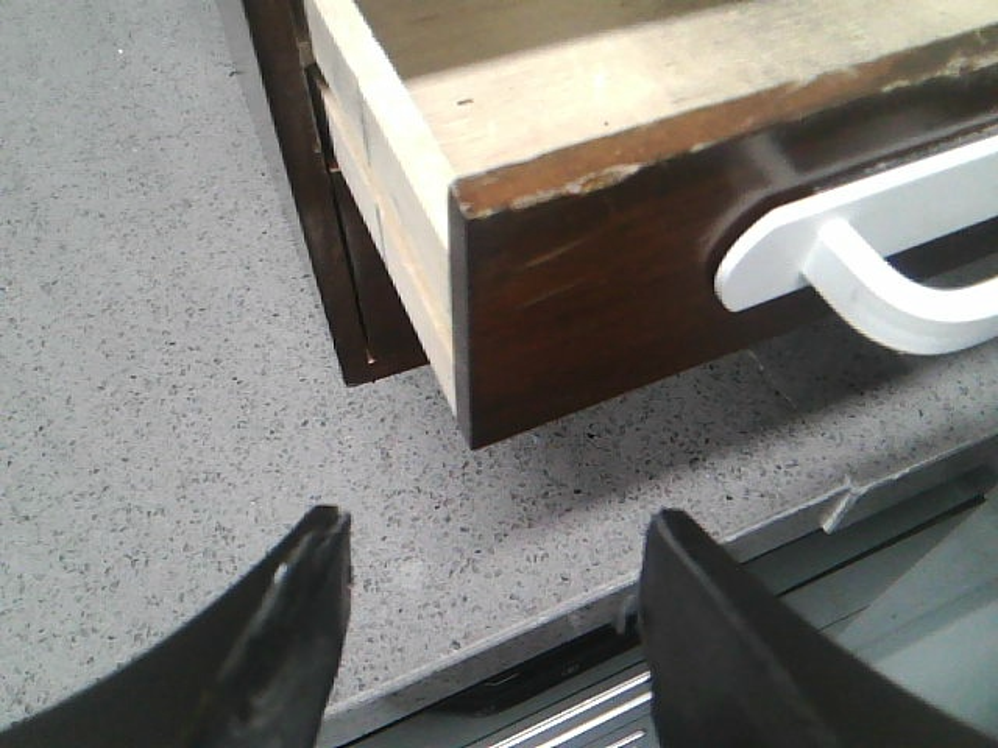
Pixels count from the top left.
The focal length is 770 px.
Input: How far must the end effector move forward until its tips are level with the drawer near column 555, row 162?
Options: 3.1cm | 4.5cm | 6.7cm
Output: 3.1cm
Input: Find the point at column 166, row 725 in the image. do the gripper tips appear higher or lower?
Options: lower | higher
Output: higher
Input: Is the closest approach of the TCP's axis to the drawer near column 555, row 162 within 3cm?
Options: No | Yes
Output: No
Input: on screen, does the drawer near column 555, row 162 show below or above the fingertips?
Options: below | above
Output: above
